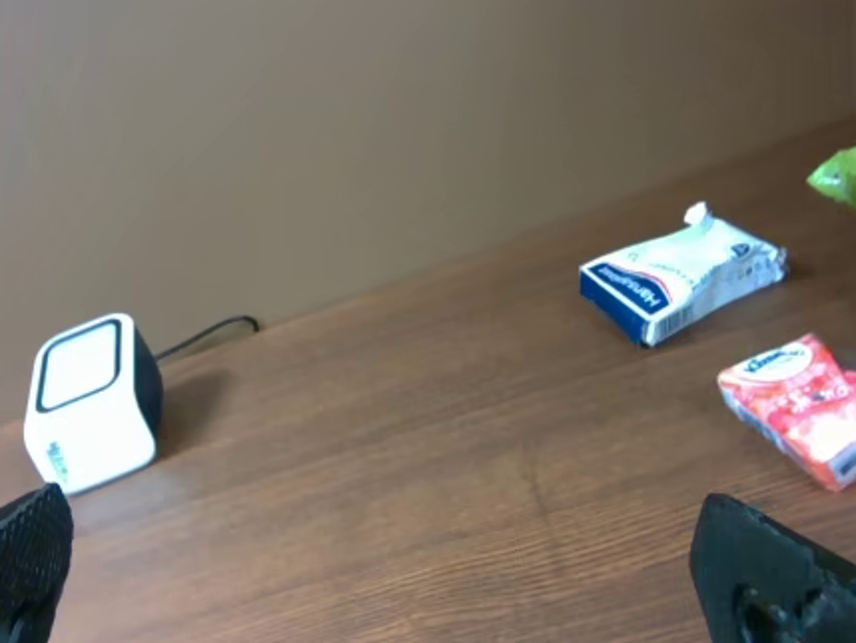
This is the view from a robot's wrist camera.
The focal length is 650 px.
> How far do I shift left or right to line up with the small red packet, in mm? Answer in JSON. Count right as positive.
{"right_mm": 201}
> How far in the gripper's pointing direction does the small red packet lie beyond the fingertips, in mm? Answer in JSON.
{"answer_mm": 162}
